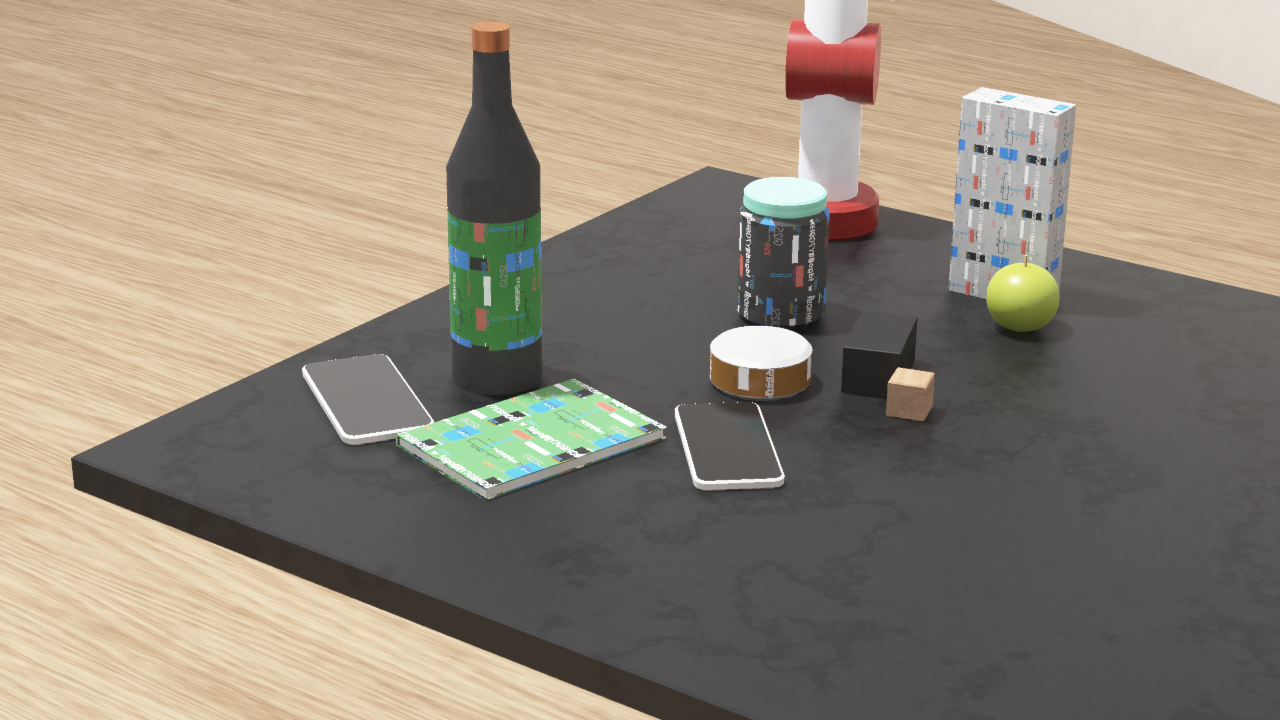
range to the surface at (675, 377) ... 185 cm
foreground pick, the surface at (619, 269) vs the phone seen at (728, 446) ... The phone seen at (728, 446)
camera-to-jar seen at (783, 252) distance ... 191 cm
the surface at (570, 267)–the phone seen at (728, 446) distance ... 43 cm
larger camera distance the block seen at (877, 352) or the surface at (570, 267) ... The surface at (570, 267)
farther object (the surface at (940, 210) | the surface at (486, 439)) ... The surface at (940, 210)
